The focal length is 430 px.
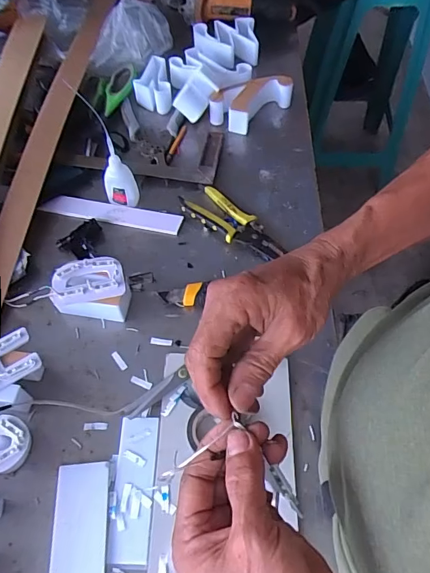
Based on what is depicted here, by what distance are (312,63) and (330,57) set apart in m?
0.056

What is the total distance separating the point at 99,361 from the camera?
504 mm

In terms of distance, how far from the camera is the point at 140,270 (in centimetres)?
55.9

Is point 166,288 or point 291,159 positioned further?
point 291,159

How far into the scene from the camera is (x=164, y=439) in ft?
1.484

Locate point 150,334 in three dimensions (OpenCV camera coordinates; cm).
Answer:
(-7.7, 5.7, 52.0)

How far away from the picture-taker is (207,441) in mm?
284

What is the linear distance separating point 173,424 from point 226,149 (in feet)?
1.384

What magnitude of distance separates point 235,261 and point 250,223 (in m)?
0.061

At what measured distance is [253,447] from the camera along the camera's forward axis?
0.271 m

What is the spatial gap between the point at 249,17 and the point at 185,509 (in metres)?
0.810

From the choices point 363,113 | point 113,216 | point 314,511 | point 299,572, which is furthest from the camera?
point 363,113

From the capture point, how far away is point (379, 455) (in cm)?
26.1

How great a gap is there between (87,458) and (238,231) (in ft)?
1.068

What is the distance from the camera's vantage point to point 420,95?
1487mm

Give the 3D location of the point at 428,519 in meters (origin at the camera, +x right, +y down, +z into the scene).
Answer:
(0.110, 0.120, 0.223)

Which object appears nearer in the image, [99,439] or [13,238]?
[99,439]

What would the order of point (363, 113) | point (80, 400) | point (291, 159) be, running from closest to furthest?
1. point (80, 400)
2. point (291, 159)
3. point (363, 113)

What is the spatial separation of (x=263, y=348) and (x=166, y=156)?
1.480 ft

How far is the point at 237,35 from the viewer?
30.16 inches

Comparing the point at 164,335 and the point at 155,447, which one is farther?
the point at 164,335

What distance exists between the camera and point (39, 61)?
0.776 meters

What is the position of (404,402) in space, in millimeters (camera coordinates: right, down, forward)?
(111, 68, 254)
